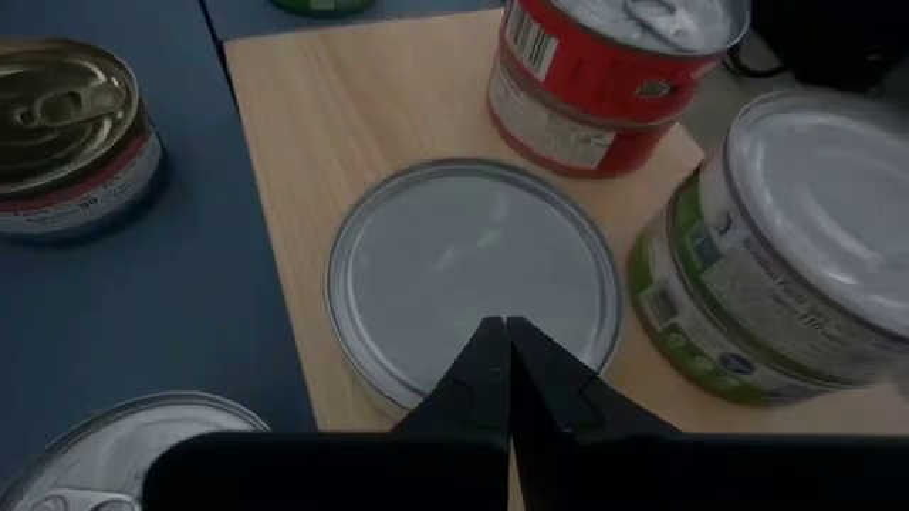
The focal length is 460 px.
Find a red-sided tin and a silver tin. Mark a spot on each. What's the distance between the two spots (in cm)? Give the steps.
Red-sided tin: pixel (619, 56), depth ~ 14.8 cm
Silver tin: pixel (469, 246), depth ~ 14.1 cm
Offset in the image plane ~ 7.9 cm
Depth offset = 14.8 - 14.1 = 0.7 cm
Distance = sqrt(offset in the image plane**2 + depth offset**2) = sqrt(7.9**2 + 0.7**2) = 7.9 cm
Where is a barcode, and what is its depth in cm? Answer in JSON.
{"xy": [531, 43], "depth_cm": 16.2}
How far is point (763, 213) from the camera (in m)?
0.116
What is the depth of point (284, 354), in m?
0.191
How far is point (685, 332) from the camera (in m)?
0.147
